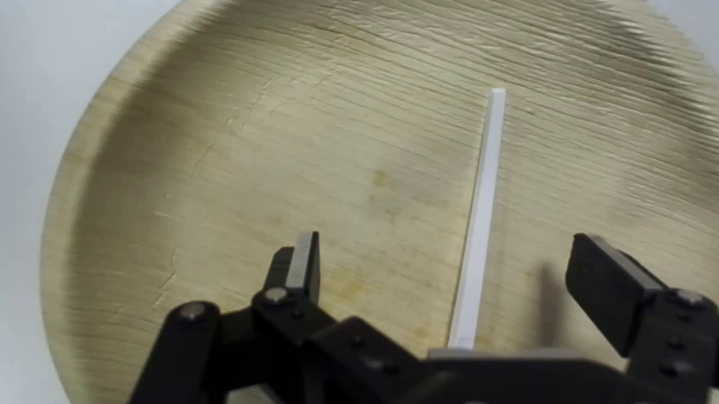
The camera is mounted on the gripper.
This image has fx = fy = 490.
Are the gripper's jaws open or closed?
The gripper's jaws are open.
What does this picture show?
A black robotic gripper is held over a round, light wood-coloured plate with a thin white strip on it, all on a pale surface.
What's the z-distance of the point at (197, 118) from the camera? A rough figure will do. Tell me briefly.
About 7 inches.
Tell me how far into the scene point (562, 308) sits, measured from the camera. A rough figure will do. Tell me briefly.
I'd estimate 8 inches.
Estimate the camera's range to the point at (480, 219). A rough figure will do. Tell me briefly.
The depth is 7 inches.
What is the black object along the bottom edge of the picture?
It is a gripper with two jaws.
